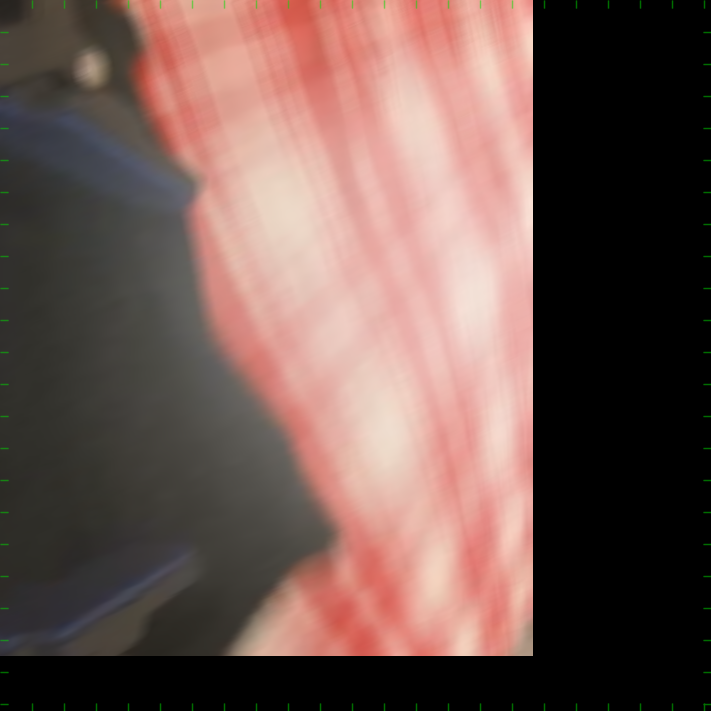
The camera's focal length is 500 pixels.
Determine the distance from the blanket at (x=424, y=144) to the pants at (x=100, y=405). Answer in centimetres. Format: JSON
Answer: {"estimate_cm": 30.7}
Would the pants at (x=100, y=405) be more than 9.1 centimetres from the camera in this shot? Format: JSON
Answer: {"estimate": true}
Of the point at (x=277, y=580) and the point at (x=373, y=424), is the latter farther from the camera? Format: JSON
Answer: {"estimate": true}
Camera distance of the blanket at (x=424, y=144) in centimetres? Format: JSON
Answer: {"estimate_cm": 36.0}
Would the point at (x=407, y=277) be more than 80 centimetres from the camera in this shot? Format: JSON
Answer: {"estimate": false}
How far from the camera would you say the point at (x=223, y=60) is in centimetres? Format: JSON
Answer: {"estimate_cm": 23.9}
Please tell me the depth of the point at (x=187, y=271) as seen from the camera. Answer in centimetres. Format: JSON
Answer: {"estimate_cm": 22.4}
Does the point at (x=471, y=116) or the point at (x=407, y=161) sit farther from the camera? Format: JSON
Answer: {"estimate": "point at (x=471, y=116)"}
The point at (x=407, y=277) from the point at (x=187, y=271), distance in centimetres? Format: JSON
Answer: {"estimate_cm": 18.8}
